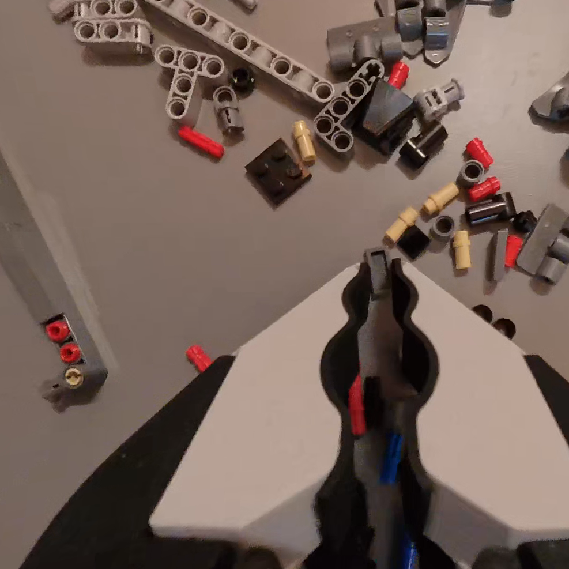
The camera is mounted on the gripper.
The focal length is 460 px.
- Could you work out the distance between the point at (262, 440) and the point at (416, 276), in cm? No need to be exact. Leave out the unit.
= 6
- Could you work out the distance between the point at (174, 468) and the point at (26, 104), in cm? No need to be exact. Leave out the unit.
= 16
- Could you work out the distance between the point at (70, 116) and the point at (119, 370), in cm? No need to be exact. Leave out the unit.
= 9
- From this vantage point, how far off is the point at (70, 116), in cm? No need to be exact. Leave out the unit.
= 18
